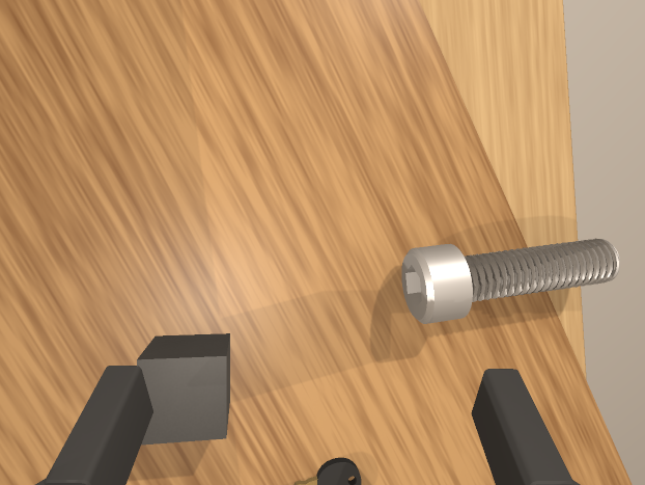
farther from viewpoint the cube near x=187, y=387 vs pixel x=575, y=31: pixel x=575, y=31
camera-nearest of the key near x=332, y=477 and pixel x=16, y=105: pixel x=16, y=105
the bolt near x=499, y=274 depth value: 17.3 cm
